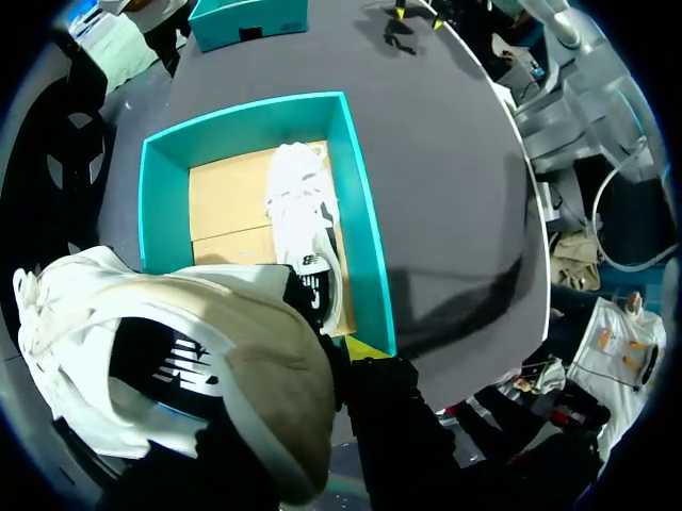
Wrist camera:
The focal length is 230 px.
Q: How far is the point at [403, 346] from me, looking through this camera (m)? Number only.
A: 0.397
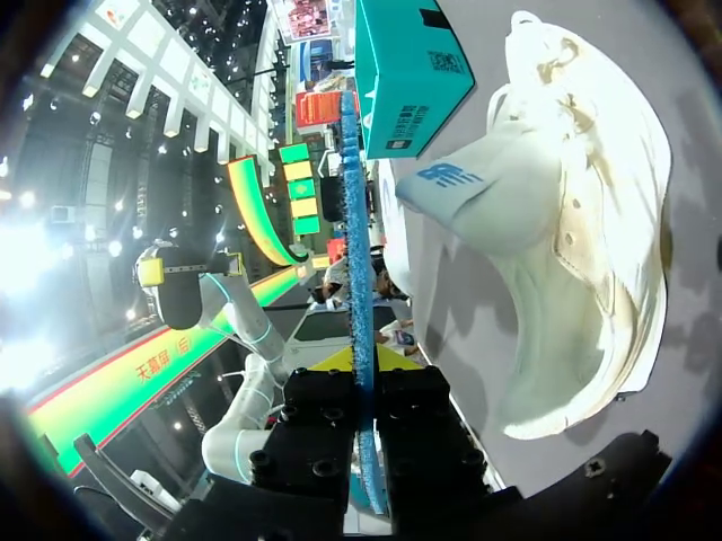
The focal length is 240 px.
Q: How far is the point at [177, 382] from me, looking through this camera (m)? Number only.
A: 3.707
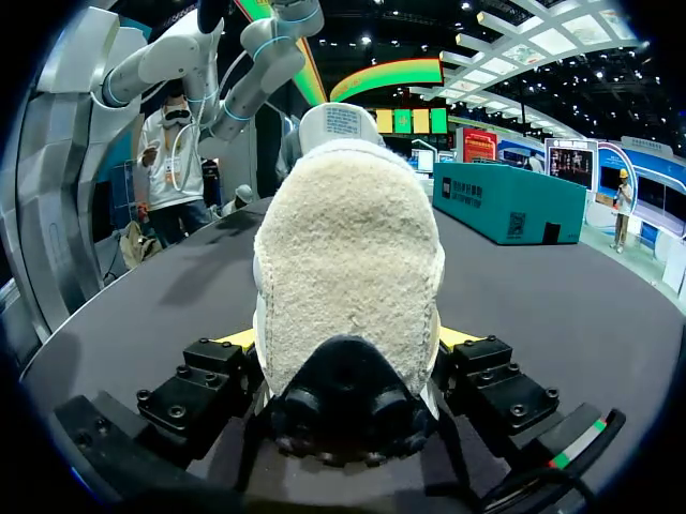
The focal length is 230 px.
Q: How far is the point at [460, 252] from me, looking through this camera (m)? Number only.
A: 0.311
